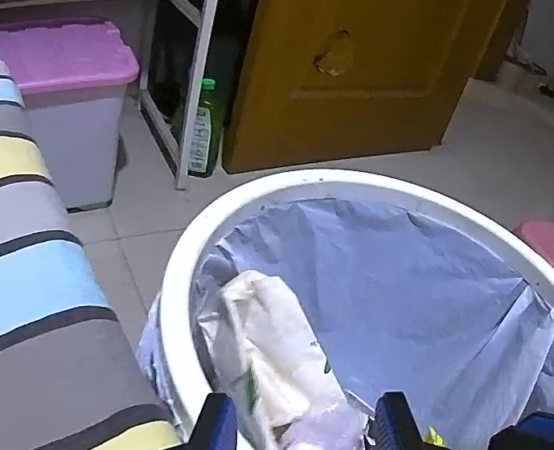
- the spot at column 44, row 242 z-depth: 215 millimeters
- the spot at column 137, row 427 / the spot at column 428, row 156 distance: 1574 millimeters
- nearer of the spot at column 229, row 208 and the spot at column 533, row 17: the spot at column 229, row 208
- farther from lens, the spot at column 384, row 55 or the spot at column 137, row 427: the spot at column 384, row 55
- the spot at column 329, row 246 z distance from camera: 322 millimeters
